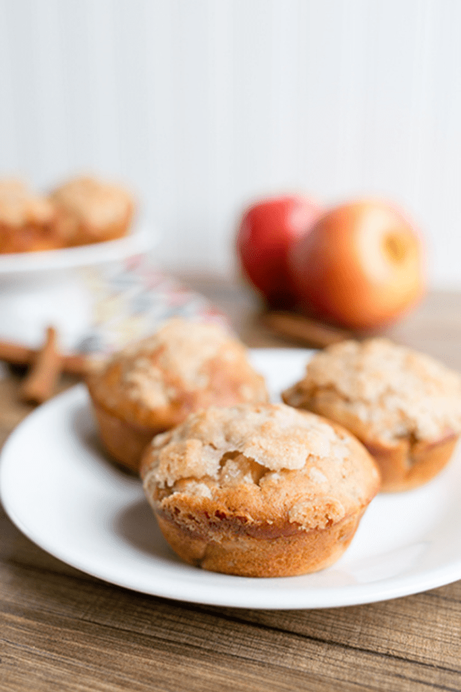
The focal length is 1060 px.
[INFO] line length the patterned cloth napkin at <136, 303> to the muffin at <259, 488> (centimetres): 24.7
[INFO] the red apple at <359, 265> est. width (centimetres): 7.2
[INFO] the cinnamon stick at <304, 329> - width (centimetres): 1.4
[INFO] nearer the camera, the muffin at <259, 488> or the red apple at <359, 265>: muffin
[INFO] the muffin at <259, 488> - width (centimetres): 8.0
